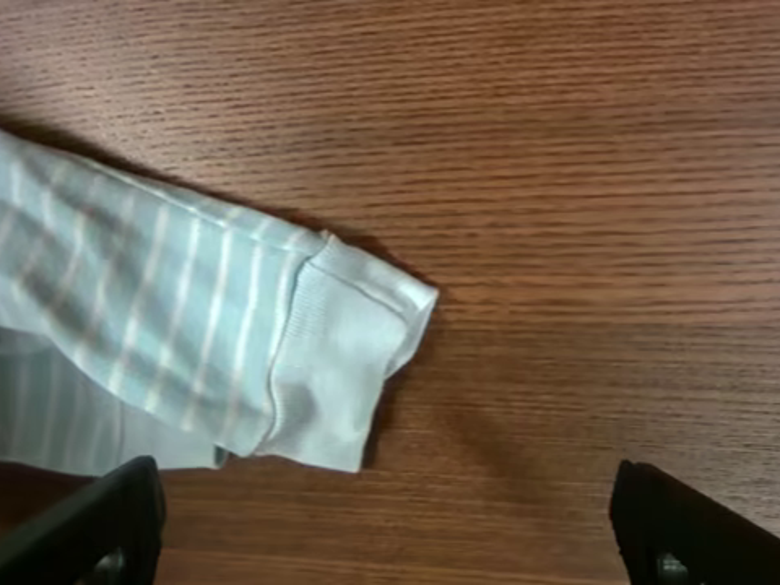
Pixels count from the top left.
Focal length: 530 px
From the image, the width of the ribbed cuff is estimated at 3 cm.
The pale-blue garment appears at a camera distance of 17 cm.
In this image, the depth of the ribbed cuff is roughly 16 cm.
